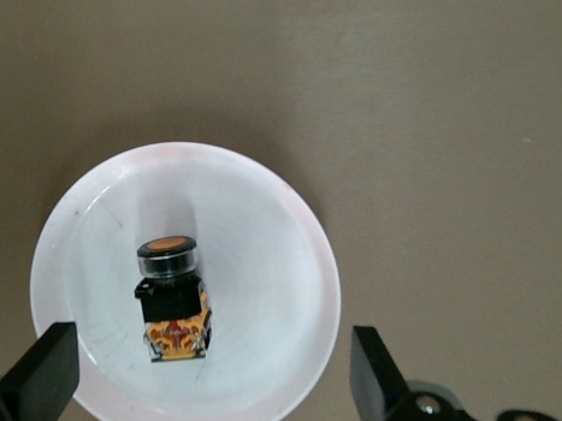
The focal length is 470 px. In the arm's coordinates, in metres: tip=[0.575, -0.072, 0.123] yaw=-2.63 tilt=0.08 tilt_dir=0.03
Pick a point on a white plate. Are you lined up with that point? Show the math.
White plate: pixel (268, 271)
Going straight down, the gripper lands at: (243, 251)
Offset right in the picture: about 0.015 m
Offset up in the picture: about -0.012 m
Picture right, in the arm's axes = (cos(yaw), sin(yaw)) = (cos(-2.63), sin(-2.63)) = (-0.872, -0.490)
Picture up, in the arm's axes = (-sin(yaw), cos(yaw)) = (0.490, -0.872)
Move = offset right * picture right + offset up * picture up = 0.015 * (-0.872, -0.490) + (-0.012) * (0.490, -0.872) = (-0.019, 0.003) m
Goal = tip + move = (0.575, -0.072) + (-0.019, 0.003) = (0.556, -0.069) m
Distance to move = sqrt((-0.019)^2 + 0.003^2) = 0.019 m
Lined up (within 0.02 m)? 0.019 < 0.02, so yes
